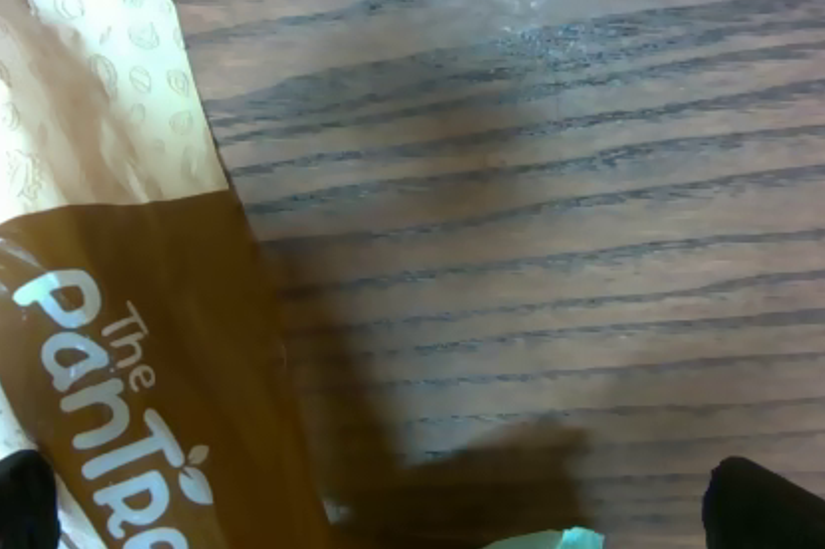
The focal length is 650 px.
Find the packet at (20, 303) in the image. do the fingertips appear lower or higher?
lower

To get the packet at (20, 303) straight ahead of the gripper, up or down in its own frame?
up

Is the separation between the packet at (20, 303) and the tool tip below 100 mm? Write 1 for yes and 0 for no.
1

